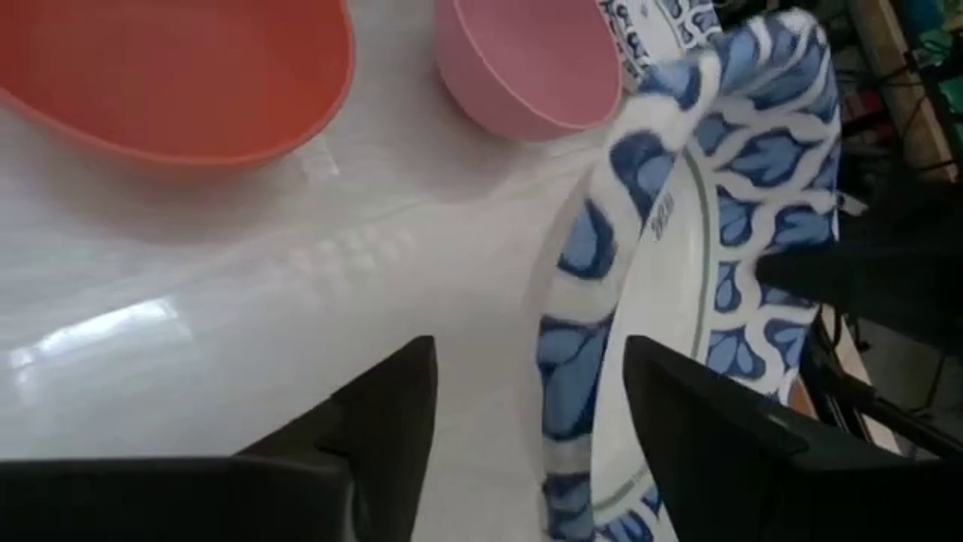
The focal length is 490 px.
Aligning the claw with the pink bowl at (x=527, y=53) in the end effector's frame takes 2.4 centimeters right and 9.2 centimeters up.
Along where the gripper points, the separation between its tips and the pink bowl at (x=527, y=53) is 35.3 centimeters.
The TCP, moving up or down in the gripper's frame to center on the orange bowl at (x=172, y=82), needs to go 6.4 centimeters up.
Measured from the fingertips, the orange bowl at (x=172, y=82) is 25.3 centimeters away.
